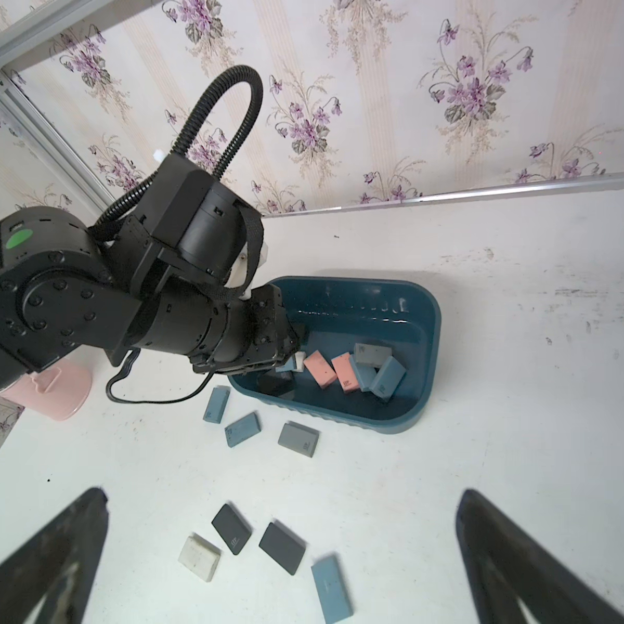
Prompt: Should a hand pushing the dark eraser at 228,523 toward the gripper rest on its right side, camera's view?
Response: no

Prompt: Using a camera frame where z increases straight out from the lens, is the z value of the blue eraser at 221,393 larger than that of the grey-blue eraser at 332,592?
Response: yes

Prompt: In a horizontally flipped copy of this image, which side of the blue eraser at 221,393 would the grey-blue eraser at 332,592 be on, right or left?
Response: left

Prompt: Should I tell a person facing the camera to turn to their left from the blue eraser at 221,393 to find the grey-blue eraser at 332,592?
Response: yes

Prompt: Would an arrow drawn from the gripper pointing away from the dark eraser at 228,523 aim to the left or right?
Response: right

